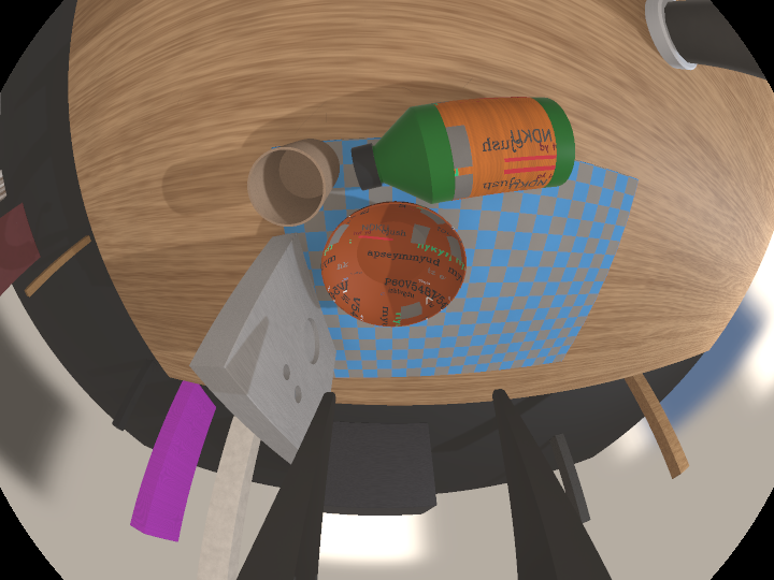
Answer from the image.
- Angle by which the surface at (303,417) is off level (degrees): 90
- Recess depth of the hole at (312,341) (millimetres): 5
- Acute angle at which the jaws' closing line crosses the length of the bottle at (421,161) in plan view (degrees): 12
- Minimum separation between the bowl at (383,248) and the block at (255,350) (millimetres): 22
